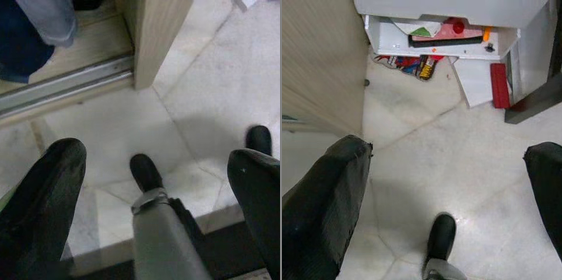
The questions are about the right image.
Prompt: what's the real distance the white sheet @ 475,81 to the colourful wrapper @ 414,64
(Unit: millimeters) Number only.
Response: 186

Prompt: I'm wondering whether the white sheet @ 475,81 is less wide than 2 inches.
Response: nope

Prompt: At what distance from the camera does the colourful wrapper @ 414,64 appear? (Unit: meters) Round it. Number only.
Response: 0.70

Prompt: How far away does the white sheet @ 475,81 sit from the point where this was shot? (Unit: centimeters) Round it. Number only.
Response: 69

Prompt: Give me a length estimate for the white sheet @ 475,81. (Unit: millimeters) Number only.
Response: 140

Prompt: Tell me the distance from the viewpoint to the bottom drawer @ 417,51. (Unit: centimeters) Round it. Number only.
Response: 66

